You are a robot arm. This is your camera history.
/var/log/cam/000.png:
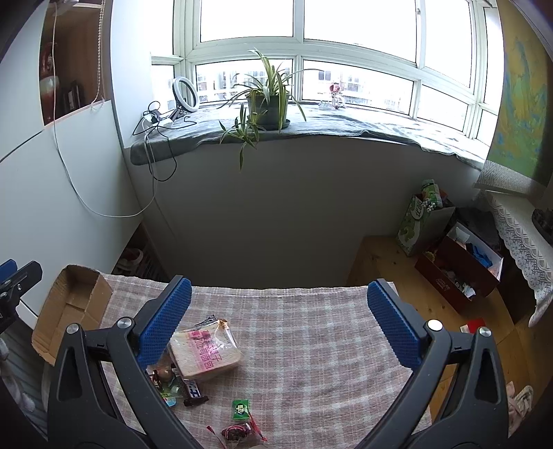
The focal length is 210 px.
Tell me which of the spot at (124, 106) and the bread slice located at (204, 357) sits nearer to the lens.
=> That would be the bread slice located at (204, 357).
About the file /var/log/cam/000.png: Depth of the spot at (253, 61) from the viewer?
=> 107 centimeters from the camera.
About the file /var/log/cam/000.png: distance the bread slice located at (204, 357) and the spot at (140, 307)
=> Roughly 20 centimeters in a straight line.
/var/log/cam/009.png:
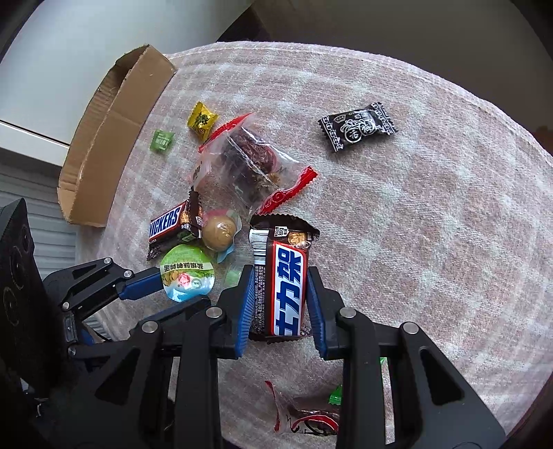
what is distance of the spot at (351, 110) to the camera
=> Close to 14 centimeters.
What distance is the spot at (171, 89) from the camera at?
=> Roughly 22 centimeters.
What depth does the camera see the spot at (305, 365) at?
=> 12 centimeters, roughly.
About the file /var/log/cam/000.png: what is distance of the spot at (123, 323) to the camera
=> I'd estimate 6 centimeters.
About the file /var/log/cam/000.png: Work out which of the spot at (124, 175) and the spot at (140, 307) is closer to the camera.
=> The closer one is the spot at (140, 307).
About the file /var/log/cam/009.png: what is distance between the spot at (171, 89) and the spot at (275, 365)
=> Just about 32 centimeters.
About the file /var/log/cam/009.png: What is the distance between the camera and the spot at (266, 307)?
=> The spot at (266, 307) sits about 11 centimeters away.
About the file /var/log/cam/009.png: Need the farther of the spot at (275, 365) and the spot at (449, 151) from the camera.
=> Probably the spot at (275, 365).
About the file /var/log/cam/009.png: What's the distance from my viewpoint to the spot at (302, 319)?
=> Approximately 11 centimeters.
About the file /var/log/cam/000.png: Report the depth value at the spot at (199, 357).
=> Somewhere near 25 centimeters.
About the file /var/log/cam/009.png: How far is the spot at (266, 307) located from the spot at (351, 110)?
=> Close to 14 centimeters.
